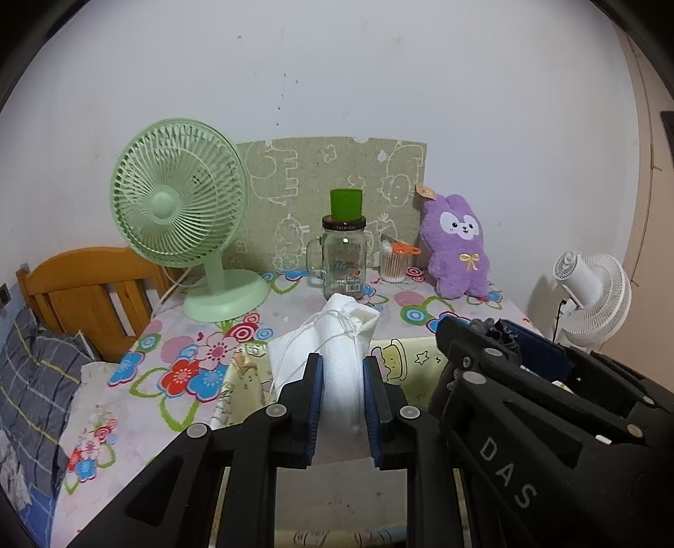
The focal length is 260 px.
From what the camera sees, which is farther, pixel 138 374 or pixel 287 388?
pixel 138 374

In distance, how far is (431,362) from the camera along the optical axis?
22.1 cm

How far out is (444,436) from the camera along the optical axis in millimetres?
63

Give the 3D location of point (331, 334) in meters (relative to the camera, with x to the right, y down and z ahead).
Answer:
(-0.004, 0.020, 0.128)

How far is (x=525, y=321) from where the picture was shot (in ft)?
1.271

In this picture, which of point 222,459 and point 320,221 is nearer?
point 222,459

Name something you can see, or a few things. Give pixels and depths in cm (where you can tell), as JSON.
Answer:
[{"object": "green desk fan", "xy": [181, 219], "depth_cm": 27.7}, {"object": "patterned green board", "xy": [295, 183], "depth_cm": 48.0}, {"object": "white floor fan", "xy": [590, 291]}, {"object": "purple plush bunny", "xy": [459, 249], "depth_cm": 44.2}, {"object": "white drawstring pouch", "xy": [340, 358], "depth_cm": 11.5}, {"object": "cotton swab cup", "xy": [396, 266], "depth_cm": 49.6}]

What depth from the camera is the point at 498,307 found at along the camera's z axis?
0.430 meters

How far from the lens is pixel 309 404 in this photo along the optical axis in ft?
0.272

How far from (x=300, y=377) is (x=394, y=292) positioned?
1.218ft

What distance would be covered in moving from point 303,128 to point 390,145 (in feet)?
0.575

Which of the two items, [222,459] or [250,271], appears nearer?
[222,459]

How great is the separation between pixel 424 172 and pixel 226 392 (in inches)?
20.81

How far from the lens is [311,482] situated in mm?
182

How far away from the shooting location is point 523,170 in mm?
480

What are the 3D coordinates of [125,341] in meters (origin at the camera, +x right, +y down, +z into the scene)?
(-0.671, 0.147, 0.596)

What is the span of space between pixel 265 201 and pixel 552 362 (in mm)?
525

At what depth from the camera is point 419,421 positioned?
2.84 inches
